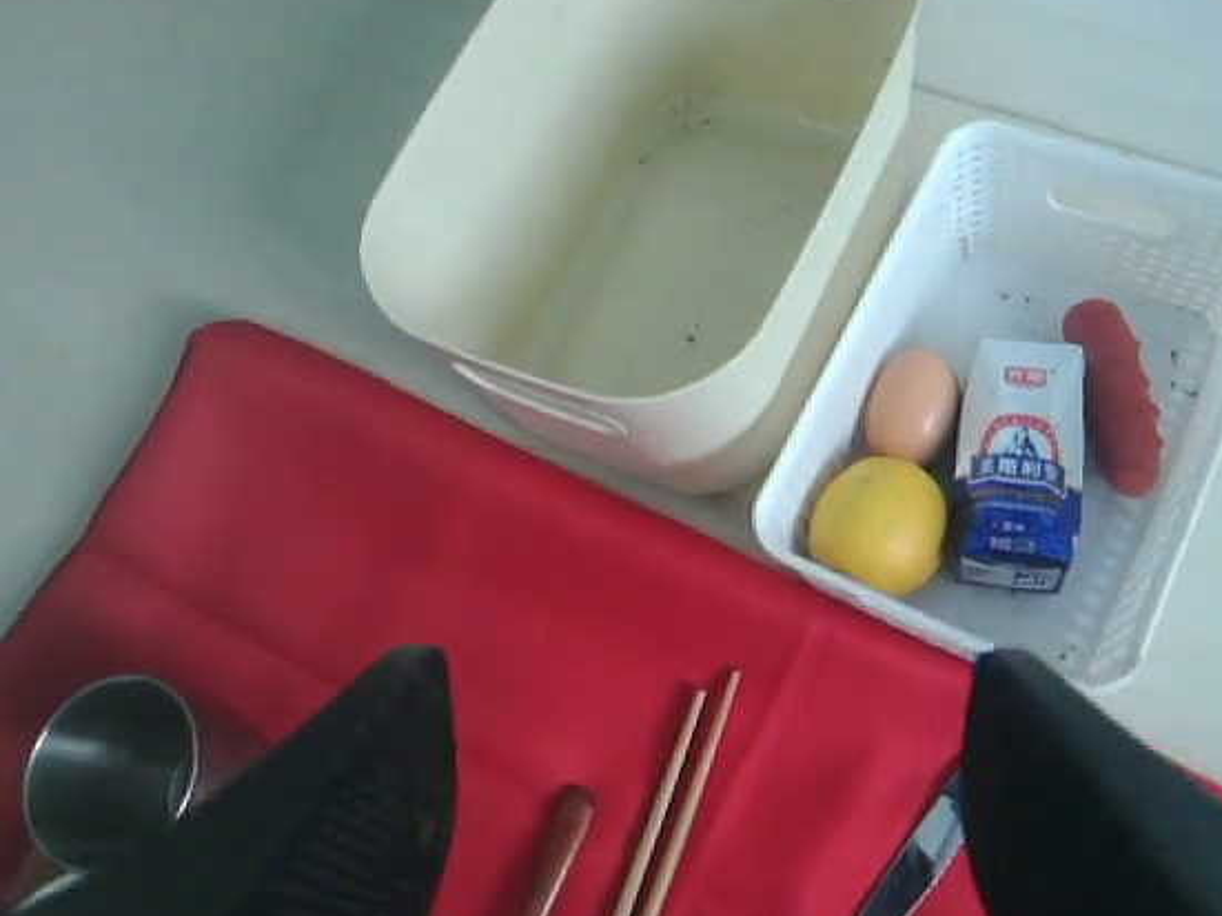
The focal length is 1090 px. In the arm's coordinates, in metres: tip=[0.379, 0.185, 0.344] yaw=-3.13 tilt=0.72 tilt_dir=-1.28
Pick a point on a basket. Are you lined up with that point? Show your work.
Basket: pixel (1027, 222)
Where the gripper would land, going straight down: (894, 779)
Error right in the image ≈ 0.073 m
Error up in the image ≈ 0.247 m
Image right, in the arm's axes = (cos(yaw), sin(yaw)) = (cos(-3.13), sin(-3.13)) = (-1.000, -0.012)
Image up, in the arm's axes = (-sin(yaw), cos(yaw)) = (0.012, -1.000)
Move = error right × image right + error up × image up = 0.073 × (-1.000, -0.012) + 0.247 × (0.012, -1.000) = (-0.070, -0.248) m
New position = tip + move = (0.379, 0.185) + (-0.070, -0.248) = (0.309, -0.063) m
Distance to move = √((-0.070)² + (-0.248)²) = 0.258 m
Lined up (within 0.02 m)? 0.258 ≥ 0.02, so no
